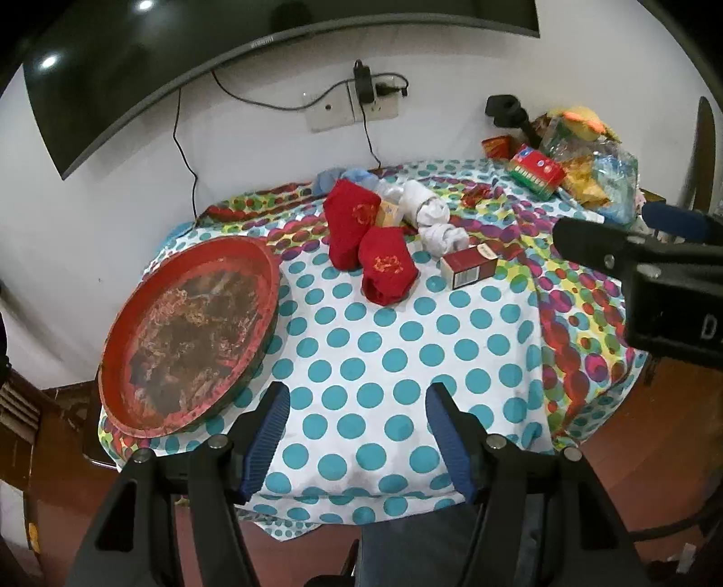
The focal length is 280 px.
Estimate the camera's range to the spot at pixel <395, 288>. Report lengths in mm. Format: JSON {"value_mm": 275}
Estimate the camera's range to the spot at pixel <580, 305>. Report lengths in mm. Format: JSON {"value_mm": 246}
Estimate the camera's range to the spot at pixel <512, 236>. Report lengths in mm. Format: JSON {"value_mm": 319}
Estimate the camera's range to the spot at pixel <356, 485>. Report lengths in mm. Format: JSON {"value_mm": 195}
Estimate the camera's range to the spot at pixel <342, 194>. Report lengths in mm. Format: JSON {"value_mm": 296}
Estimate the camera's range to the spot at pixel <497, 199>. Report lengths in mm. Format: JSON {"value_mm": 387}
